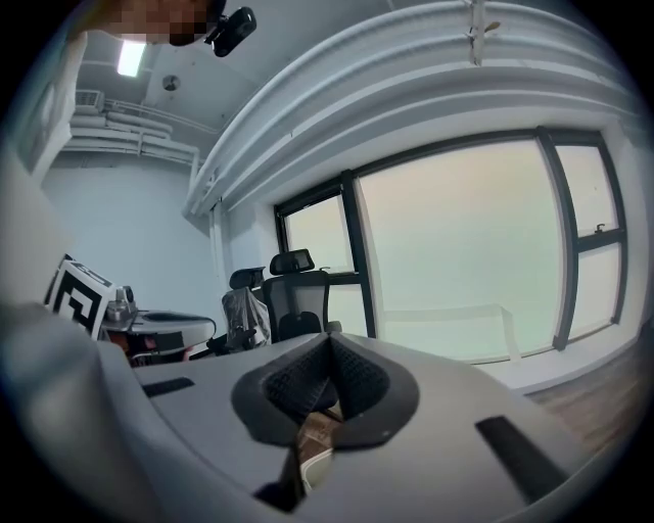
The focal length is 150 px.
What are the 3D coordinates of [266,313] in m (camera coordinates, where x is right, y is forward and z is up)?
(-0.588, 1.342, -0.528)

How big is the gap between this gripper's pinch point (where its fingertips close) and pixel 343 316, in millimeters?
1425

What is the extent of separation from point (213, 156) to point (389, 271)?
1.711m

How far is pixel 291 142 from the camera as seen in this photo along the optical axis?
1.071 meters

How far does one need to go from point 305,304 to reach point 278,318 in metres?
0.235

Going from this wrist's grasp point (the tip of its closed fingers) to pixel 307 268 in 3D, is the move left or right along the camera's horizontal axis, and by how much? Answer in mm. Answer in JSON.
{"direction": "left", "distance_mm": 157}

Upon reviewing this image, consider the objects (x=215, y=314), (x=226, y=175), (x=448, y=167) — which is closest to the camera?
(x=448, y=167)

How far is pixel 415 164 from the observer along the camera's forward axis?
1001 millimetres

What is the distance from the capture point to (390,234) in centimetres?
116.3

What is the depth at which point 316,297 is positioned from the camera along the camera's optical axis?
108.4 centimetres

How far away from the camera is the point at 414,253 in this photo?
1.080m

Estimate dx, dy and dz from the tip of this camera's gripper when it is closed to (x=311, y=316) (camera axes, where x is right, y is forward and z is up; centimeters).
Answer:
(-11.9, 95.3, -37.3)

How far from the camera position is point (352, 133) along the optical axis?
0.904m

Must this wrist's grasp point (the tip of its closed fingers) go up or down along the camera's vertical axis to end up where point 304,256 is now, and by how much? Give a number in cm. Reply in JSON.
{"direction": "up", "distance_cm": 5.5}

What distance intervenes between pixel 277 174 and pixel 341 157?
2.150ft

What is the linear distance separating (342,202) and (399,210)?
1.591 feet

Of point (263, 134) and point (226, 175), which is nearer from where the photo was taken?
point (263, 134)

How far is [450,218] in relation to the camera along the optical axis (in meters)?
0.916

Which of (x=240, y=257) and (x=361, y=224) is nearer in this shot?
(x=361, y=224)

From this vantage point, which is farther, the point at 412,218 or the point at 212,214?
the point at 212,214

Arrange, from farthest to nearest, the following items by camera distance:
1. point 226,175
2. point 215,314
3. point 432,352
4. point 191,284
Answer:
point 215,314 > point 191,284 > point 226,175 > point 432,352

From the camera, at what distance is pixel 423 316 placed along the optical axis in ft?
3.492

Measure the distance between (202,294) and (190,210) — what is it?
3.921 feet

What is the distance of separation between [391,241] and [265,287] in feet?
3.500

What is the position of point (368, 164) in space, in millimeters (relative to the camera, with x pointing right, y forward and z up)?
(332, 1152, 771)

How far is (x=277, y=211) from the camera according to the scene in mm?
1741

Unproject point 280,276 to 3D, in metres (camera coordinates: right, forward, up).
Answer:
(-0.373, 1.156, -0.149)
